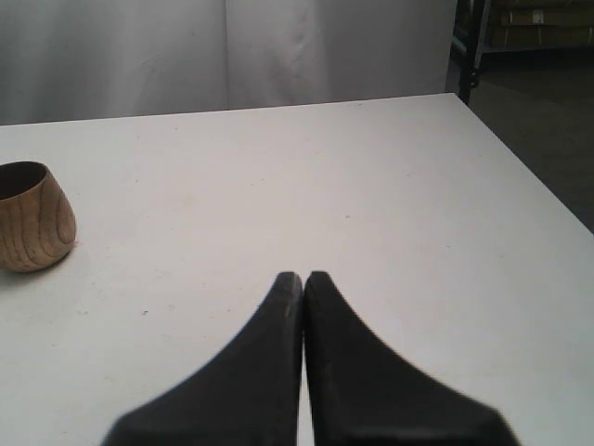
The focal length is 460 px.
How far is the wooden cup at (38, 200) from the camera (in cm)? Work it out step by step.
Real span: about 9.0 cm
Edge pixels: (38, 163), (38, 269)
Apparent span = 269 - 163 = 106 px
Distance from the camera = focal length * real span / apparent span = 460 * 9.0 / 106 = 39.1 cm
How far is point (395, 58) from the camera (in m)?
0.85
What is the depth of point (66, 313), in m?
0.36
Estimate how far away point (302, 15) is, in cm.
78.4
